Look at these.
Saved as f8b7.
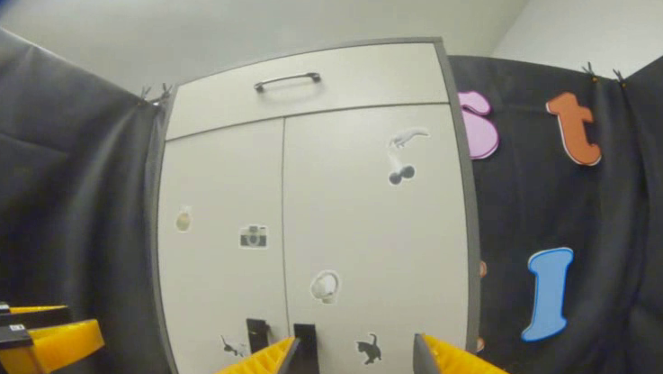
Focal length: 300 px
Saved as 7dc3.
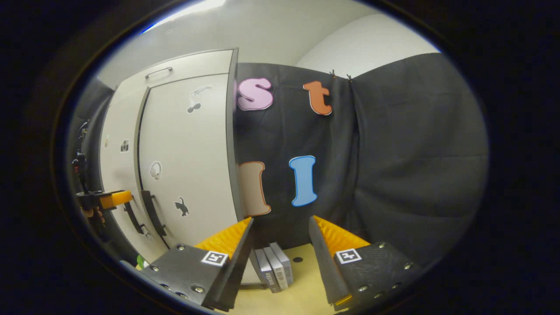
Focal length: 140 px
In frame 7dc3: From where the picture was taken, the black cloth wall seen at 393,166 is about 57.5 cm away.
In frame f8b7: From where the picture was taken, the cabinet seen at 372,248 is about 35.9 cm away.
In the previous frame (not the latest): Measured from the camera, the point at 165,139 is 48.6 cm away.
